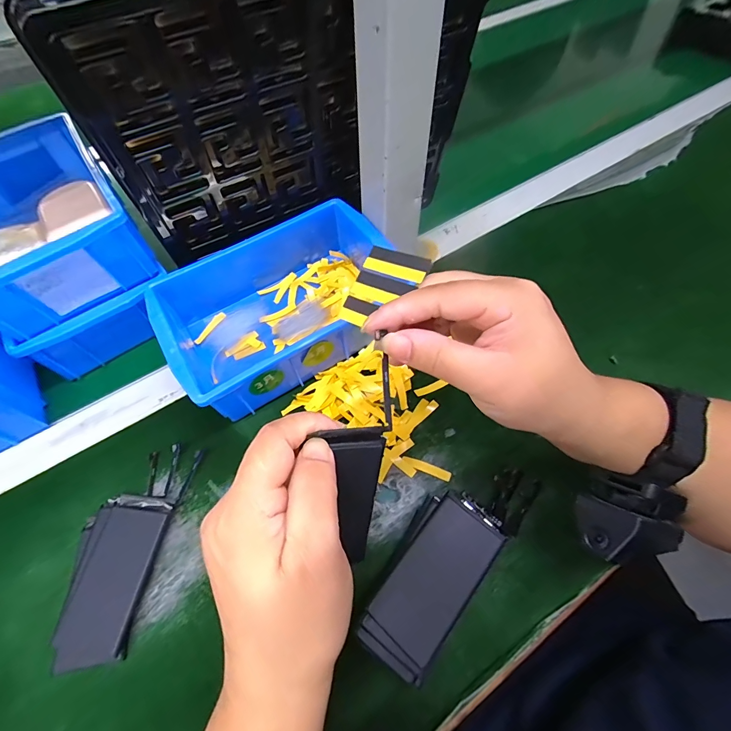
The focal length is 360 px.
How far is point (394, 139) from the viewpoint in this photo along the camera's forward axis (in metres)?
0.258

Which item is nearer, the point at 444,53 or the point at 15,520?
the point at 15,520

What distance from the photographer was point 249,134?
10.62 inches

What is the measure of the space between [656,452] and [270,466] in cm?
19.7

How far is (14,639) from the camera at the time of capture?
23.8 cm

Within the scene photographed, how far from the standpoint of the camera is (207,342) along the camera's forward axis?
34.0cm

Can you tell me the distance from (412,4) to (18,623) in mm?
452

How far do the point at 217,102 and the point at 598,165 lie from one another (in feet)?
1.509

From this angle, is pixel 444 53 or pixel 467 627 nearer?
pixel 467 627

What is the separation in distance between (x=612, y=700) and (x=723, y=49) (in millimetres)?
850

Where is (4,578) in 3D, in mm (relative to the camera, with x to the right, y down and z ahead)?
(-253, 149, 255)

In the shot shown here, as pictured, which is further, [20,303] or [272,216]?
[272,216]

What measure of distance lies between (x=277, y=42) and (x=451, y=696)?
1.361 ft

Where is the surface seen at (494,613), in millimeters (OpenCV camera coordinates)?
(83, 160, 235)

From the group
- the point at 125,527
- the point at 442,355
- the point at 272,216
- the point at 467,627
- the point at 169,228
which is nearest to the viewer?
the point at 442,355

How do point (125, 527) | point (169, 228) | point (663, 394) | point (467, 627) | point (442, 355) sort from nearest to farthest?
1. point (442, 355)
2. point (663, 394)
3. point (467, 627)
4. point (125, 527)
5. point (169, 228)

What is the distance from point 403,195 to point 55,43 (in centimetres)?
22.0

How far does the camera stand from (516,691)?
0.263 m

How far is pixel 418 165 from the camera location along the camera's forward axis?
0.287 meters

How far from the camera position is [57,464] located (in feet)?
0.960

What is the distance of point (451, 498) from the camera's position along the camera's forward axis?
0.237 metres

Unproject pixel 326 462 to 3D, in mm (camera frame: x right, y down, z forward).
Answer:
(-18, 44, 166)

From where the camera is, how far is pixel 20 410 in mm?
293
